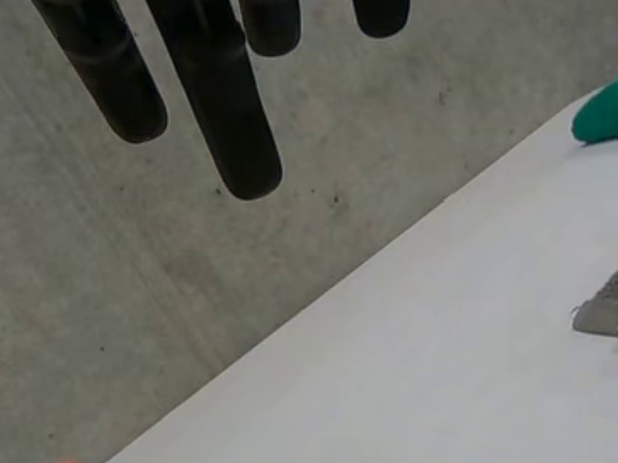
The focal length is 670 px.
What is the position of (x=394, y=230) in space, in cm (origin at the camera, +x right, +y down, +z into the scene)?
(10.2, -0.1, 79.5)

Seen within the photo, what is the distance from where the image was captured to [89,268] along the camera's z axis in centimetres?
64.8

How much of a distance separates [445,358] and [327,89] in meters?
0.427

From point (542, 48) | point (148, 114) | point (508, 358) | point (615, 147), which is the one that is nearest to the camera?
point (148, 114)

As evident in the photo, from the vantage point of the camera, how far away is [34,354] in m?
0.622

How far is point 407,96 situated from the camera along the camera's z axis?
81.6cm

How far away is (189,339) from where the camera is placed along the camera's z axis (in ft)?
2.237

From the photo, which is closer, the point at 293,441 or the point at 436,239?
the point at 293,441

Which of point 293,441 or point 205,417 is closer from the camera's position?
point 293,441

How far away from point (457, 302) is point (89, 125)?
383 millimetres

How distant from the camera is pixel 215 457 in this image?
0.489 meters

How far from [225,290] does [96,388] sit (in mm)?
154

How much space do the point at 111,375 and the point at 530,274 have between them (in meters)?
0.402

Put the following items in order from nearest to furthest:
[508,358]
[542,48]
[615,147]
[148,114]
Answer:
[148,114]
[508,358]
[615,147]
[542,48]

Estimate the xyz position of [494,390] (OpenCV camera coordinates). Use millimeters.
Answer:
(102, 87, 353)

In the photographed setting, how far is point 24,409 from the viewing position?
0.614 metres

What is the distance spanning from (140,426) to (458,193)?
45.0 centimetres

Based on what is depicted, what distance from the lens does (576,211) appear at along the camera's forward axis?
20.65 inches

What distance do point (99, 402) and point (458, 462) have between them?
42.4 cm

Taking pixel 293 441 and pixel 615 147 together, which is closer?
pixel 293 441

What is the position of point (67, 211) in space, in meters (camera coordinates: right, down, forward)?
(-0.217, -0.016, 0.644)

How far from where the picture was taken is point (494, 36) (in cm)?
88.4

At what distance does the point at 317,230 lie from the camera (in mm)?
752
